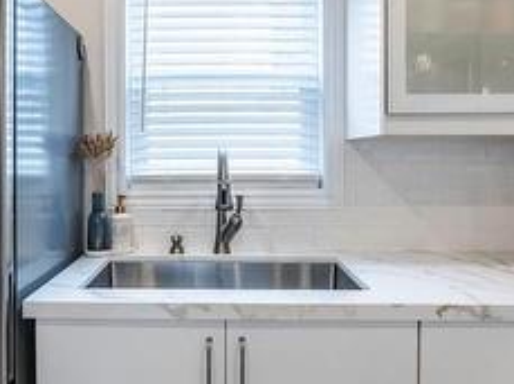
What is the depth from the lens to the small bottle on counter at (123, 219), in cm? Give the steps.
Opposite edges: (123, 194), (123, 252)
Real size across the view ≈ 20.1 cm
Size in the image = 252 − 194 = 58 px
Focal length ≈ 570 px
Depth = focal length × real size ÷ size in the image = 570 × 20.1 ÷ 58 = 197.5 cm
